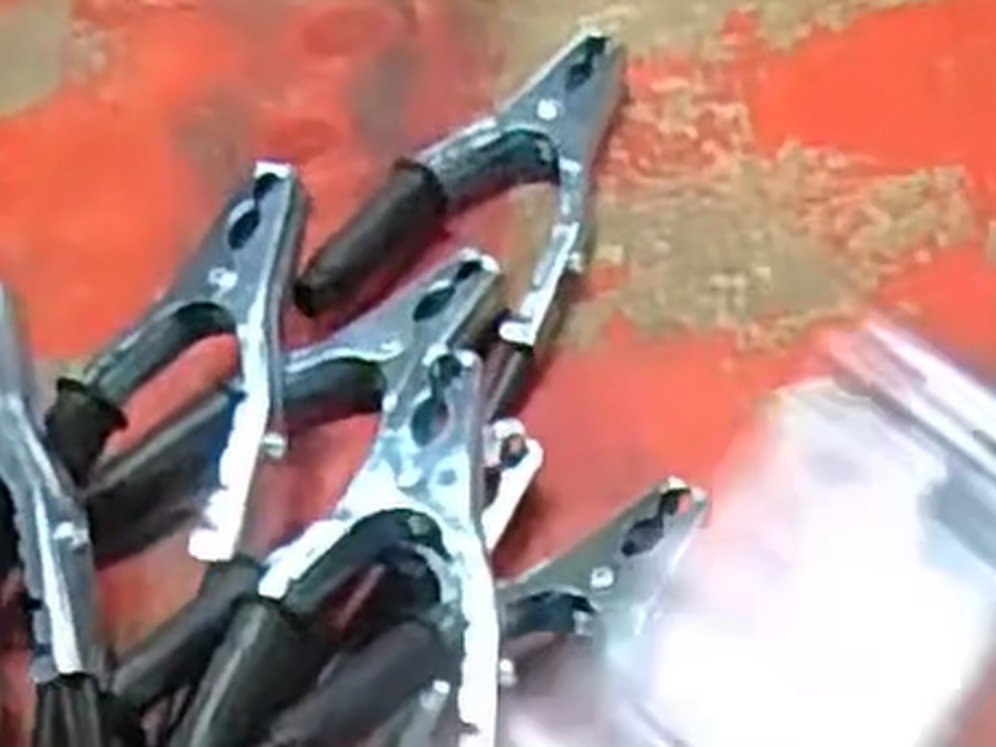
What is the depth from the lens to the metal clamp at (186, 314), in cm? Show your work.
Opposite edges: (292, 166), (84, 483)
True size across the line of sight ≈ 11.5 cm
Apparent size = √((292 - 84)² + (483 - 166)²) = 379 px
Focal length ≈ 1610 px
Depth = focal length · true size / apparent size = 1610 · 11.5 / 379 = 48.9 cm
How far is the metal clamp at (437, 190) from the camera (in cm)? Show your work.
Opposite edges: (300, 312), (623, 48)
True size across the line of sight ≈ 13.9 cm
Apparent size = √((623 - 300)² + (312 - 48)²) = 417 px
Depth = focal length · true size / apparent size = 1610 · 13.9 / 417 = 53.7 cm
